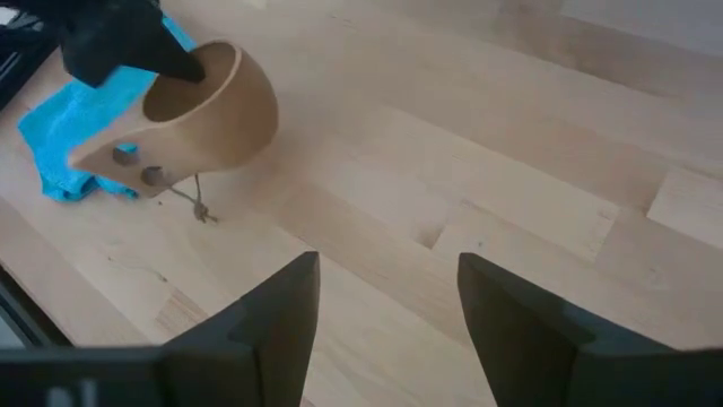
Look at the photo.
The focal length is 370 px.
Distance of the spot at x=598, y=228 from the lens (centimetres)? 25.6 centimetres
Distance of the spot at x=142, y=326 from the lens (centimetres)? 32.0 centimetres
Distance of the spot at x=449, y=76 from the lens (centimetres)? 32.4 centimetres
Distance of the spot at x=532, y=332 from the lens (centimetres)? 6.8 centimetres
Distance of the spot at x=17, y=155 from the lens (centimetres)? 43.4 centimetres
